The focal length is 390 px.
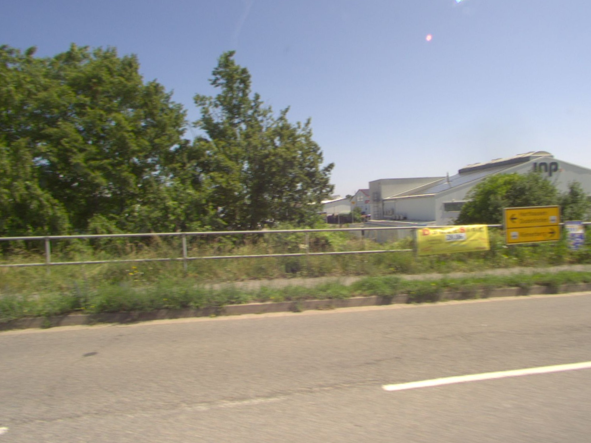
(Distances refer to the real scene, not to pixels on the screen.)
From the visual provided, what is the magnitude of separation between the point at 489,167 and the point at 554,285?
5448 cm

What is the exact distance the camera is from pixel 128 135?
12.0 m

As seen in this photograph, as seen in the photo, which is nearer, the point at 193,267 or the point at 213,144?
the point at 193,267

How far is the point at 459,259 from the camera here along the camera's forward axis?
35.5 feet

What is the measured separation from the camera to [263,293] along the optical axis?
23.4 ft

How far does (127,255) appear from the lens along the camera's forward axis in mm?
9761

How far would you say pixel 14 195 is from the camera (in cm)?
1088

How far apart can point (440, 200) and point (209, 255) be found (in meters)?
40.6

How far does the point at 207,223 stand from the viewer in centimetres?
1104

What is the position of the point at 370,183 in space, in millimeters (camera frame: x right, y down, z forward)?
(13365, -6535, 68362)

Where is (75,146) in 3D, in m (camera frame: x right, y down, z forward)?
(-6.12, -2.01, 11.34)

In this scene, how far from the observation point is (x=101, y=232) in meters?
11.5

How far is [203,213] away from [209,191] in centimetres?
309

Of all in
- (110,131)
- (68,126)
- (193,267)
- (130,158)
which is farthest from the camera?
(130,158)

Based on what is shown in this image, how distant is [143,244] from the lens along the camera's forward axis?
11.4 meters

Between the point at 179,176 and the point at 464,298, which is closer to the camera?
the point at 464,298

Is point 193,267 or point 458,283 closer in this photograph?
point 458,283

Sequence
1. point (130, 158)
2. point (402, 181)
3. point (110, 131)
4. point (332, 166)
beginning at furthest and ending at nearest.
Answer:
point (402, 181) → point (130, 158) → point (332, 166) → point (110, 131)

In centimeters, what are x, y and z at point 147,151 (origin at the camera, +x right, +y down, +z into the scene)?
(-542, -248, 1474)

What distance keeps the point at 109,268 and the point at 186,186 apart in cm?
292

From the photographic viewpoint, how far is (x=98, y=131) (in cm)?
1199

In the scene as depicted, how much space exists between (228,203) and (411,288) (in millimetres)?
6554

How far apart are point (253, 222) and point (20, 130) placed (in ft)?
25.4
